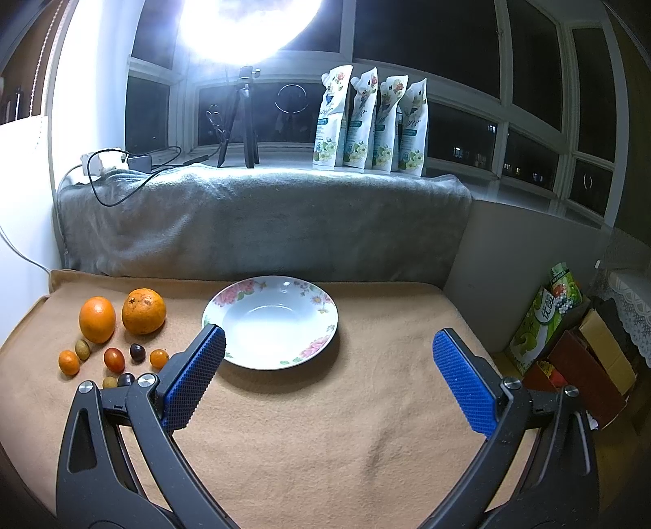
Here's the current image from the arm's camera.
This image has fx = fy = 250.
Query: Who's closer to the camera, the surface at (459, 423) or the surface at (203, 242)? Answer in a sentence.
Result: Checking the surface at (459, 423) against the surface at (203, 242), the one with less depth is the surface at (459, 423).
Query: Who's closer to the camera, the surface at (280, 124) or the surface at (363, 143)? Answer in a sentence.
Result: Checking the surface at (280, 124) against the surface at (363, 143), the one with less depth is the surface at (363, 143).
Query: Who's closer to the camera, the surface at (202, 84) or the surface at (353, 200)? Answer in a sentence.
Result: Checking the surface at (202, 84) against the surface at (353, 200), the one with less depth is the surface at (353, 200).
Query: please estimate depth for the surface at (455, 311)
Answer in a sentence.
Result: From the viewpoint of this photo, the surface at (455, 311) is 374 millimeters away.
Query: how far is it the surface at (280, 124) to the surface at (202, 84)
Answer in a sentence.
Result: The estimated distance from the surface at (202, 84) to the surface at (280, 124) is 376 millimeters.
